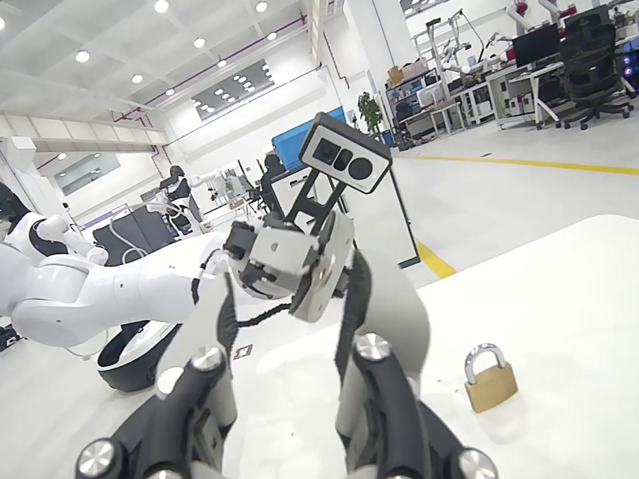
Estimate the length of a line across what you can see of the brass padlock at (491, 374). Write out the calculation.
Physical size ≈ 4.4 cm
Edges: (465, 383), (511, 368)
Size in pixels = sqrt((511 - 465)^2 + (383 - 368)^2) = 48 px
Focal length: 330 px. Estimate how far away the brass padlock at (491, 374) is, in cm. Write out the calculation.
Depth = focal length * physical size / size in pixels = 330 * 4.4 / 48 = 30.3 cm
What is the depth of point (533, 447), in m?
0.25
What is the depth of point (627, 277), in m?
0.35
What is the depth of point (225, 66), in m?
6.35
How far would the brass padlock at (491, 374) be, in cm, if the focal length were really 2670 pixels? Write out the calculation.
Depth = focal length * physical size / size in pixels = 2670 * 4.4 / 48 = 244.8 cm
